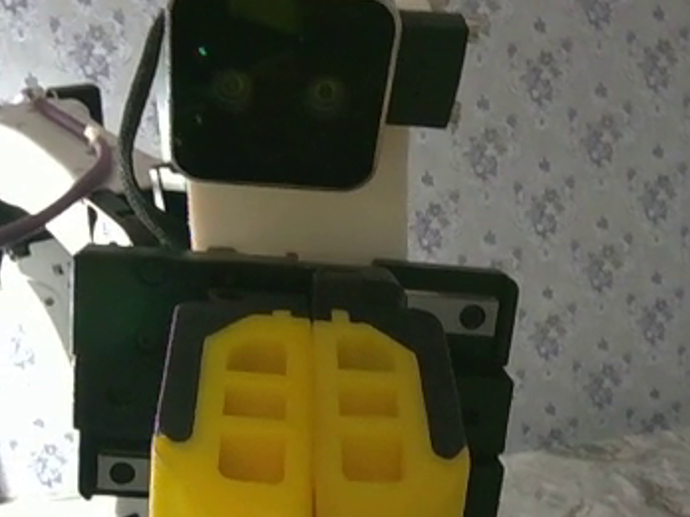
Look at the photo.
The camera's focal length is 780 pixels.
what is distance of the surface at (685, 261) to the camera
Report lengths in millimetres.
807 millimetres, roughly.

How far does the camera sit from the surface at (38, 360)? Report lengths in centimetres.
It's roughly 74.1 centimetres from the lens.

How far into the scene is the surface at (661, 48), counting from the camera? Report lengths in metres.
0.752 metres, roughly.

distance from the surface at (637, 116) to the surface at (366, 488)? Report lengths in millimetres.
I'd say 725 millimetres.

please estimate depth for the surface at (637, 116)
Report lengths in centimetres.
That's 76.3 centimetres.

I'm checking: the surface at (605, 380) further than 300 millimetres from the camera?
yes

